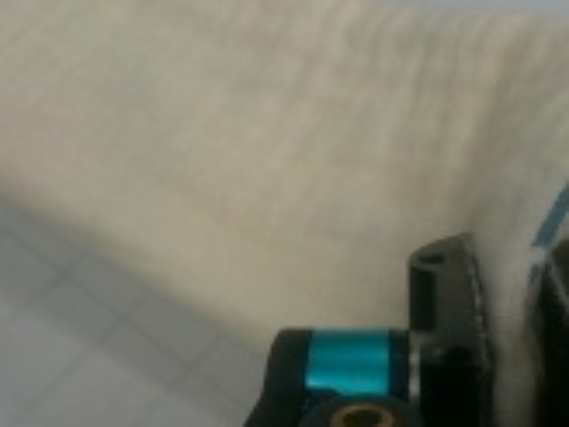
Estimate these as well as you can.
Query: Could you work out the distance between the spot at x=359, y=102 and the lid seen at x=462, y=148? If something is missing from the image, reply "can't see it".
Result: can't see it
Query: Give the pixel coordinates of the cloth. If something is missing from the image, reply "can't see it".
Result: x=213, y=119
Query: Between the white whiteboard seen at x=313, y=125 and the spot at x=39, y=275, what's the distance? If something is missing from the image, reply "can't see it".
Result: can't see it
